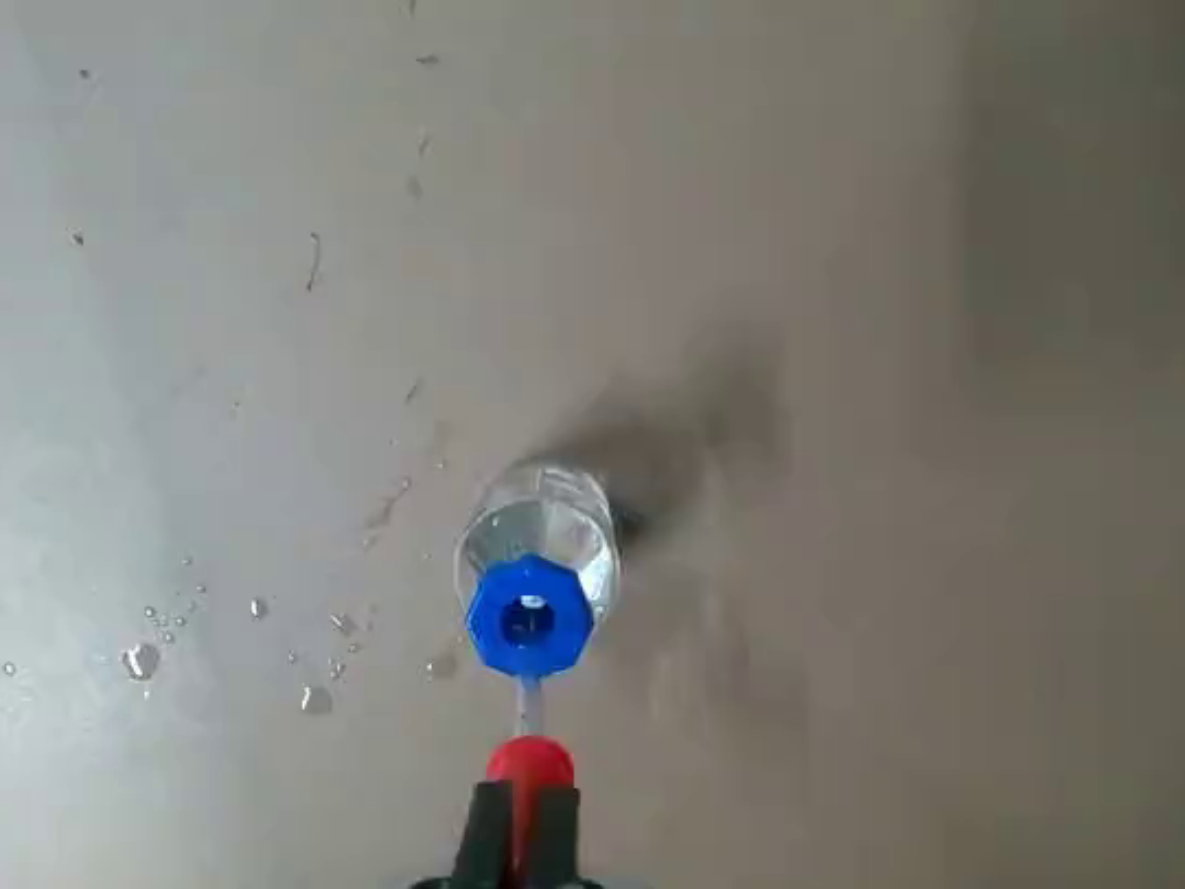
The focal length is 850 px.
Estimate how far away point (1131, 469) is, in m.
0.340
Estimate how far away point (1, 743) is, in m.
0.362
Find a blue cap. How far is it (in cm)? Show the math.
Pixel: (526, 614)
Endpoints: (476, 595), (585, 641)
Apparent size = √((585 − 476)² + (641 − 595)²) = 118 px
Real size ≈ 3.3 cm
Distance = focal length × real size / apparent size = 850 × 3.3 / 118 = 23.8 cm
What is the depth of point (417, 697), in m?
0.361
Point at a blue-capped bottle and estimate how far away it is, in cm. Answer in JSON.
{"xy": [537, 568], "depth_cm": 23.7}
